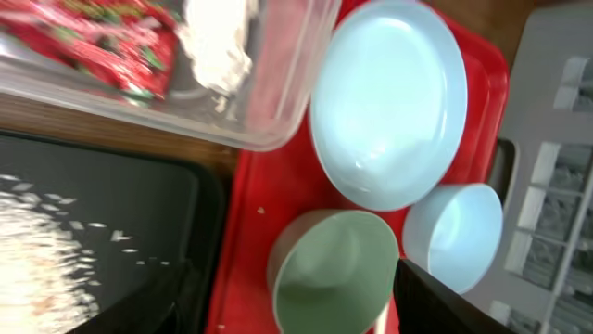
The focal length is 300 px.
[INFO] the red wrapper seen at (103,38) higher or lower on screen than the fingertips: Higher.
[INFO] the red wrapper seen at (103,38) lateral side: Left.
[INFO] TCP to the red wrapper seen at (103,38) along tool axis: 116 millimetres.
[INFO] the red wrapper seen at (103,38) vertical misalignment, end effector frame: 64 millimetres up.
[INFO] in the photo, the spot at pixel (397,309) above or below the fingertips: Below.
